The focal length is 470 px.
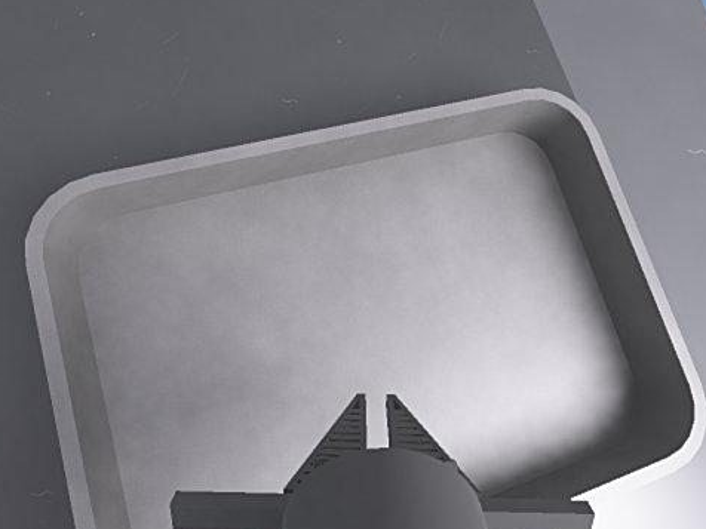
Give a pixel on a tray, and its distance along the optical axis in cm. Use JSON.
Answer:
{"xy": [349, 295], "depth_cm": 25.8}

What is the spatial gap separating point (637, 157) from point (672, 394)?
0.508 ft

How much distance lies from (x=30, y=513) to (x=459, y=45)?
348 millimetres

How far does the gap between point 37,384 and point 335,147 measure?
186 millimetres

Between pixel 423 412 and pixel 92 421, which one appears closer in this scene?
pixel 92 421

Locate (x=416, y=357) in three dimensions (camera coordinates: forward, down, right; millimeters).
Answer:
(256, 51, 34)

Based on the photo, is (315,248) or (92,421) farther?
(315,248)

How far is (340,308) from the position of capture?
0.26 m

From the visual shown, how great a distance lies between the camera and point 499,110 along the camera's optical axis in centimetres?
26.1

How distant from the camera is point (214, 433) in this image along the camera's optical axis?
0.23 m

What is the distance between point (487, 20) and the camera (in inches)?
12.45

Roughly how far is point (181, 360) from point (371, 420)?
10.1cm

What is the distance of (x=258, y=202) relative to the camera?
0.859 ft

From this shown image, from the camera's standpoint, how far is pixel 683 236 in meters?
0.30

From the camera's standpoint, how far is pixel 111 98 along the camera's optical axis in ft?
0.87

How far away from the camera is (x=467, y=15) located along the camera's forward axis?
1.032ft

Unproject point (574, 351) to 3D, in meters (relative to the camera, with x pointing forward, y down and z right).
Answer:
(0.271, 0.051, 0.128)

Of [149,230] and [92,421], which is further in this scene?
[149,230]
